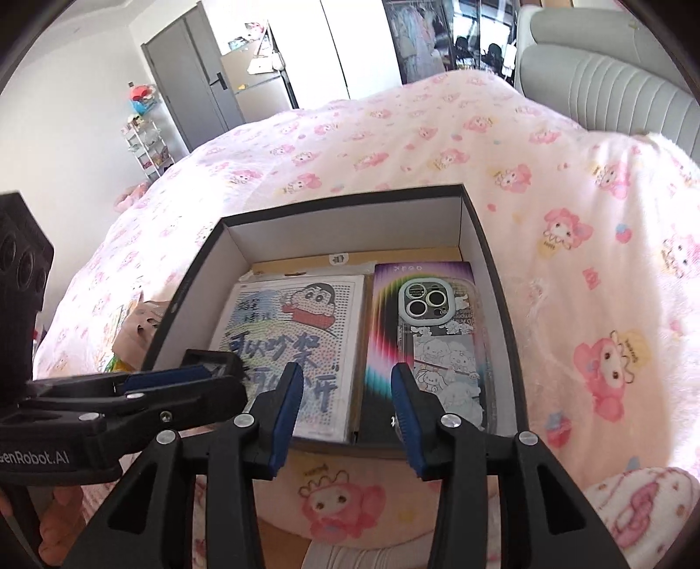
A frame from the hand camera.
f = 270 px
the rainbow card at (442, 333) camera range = 21 centimetres.
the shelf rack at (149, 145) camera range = 168 centimetres.
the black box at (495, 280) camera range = 17 centimetres.
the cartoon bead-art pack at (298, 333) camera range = 26 centimetres.
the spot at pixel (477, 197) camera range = 37 centimetres.
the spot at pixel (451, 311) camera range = 22 centimetres.
